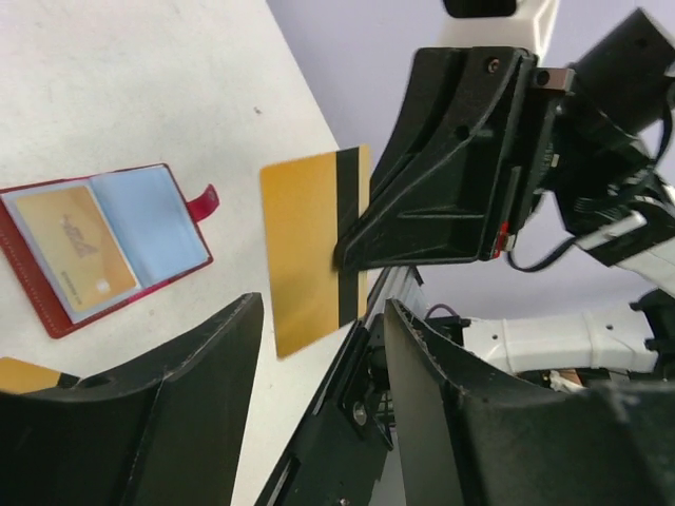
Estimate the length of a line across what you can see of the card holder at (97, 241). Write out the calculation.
Physical size ≈ 10.0 cm
Opposite edges: (87, 177), (145, 294)
Apparent size = sqrt((145 - 87)^2 + (294 - 177)^2) = 131 px
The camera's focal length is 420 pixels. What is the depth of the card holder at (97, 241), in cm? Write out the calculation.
Depth = focal length * physical size / apparent size = 420 * 10.0 / 131 = 32.1 cm
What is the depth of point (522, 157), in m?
0.202
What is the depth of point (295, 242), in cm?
16.2
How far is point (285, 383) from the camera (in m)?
0.445
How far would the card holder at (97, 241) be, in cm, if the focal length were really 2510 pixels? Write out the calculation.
Depth = focal length * physical size / apparent size = 2510 * 10.0 / 131 = 191.6 cm
